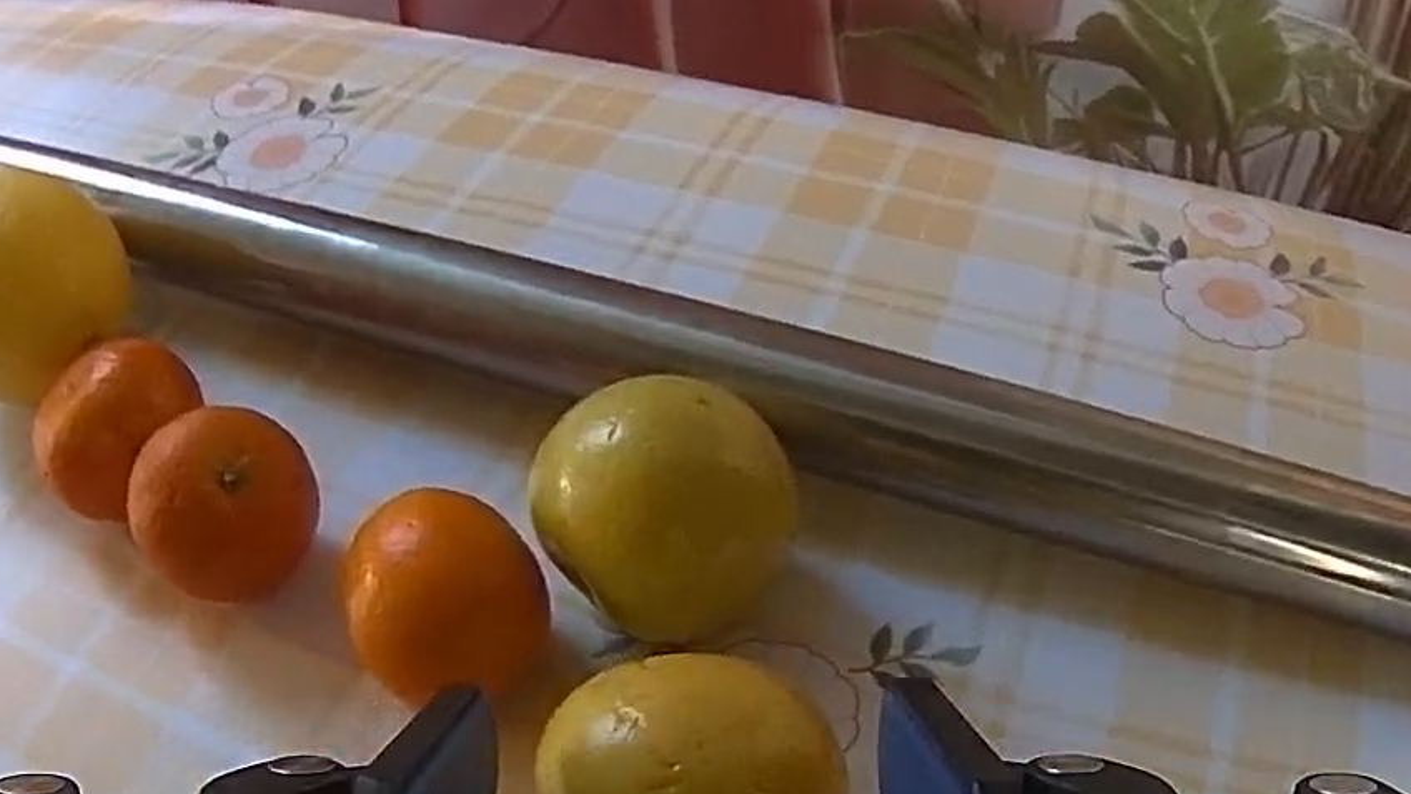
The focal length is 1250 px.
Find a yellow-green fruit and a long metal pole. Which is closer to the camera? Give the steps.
Yellow-green fruit: pixel (666, 503), depth ~ 20.2 cm
Long metal pole: pixel (934, 435), depth ~ 23.2 cm
Depths: 20.2 < 23.2
Closer to the camera: yellow-green fruit
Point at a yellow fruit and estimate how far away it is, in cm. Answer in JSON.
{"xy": [10, 263], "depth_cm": 24.7}
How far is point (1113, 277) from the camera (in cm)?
30.2
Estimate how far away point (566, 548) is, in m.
0.210
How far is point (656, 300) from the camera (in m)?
0.251
